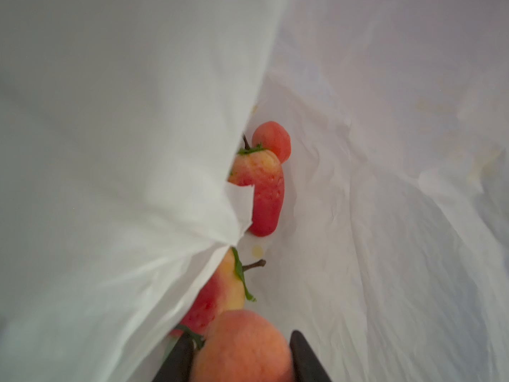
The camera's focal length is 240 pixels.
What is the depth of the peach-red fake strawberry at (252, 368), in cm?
7.5
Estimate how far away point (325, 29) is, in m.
0.426
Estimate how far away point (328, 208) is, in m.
0.294
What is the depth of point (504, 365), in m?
0.264
